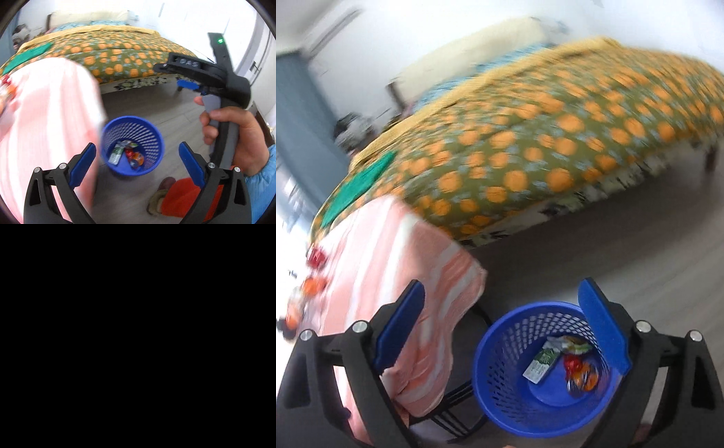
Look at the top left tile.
Do you think the orange-dotted cover at 110,52 or the green-white carton at 116,153 is closer to the camera?
Answer: orange-dotted cover
Is it the case that pixel 122,182 is closer to the camera than pixel 158,136?
Answer: No
Estimate depth: pixel 54,73. In m, please. Just the number.
Answer: 0.224
I'd like to know how much farther pixel 156,118 is than pixel 212,152 from where the camera is. In m, please. Just the number.
Answer: 0.711
Is pixel 69,143 at a shallower depth than pixel 72,118?
Answer: Yes
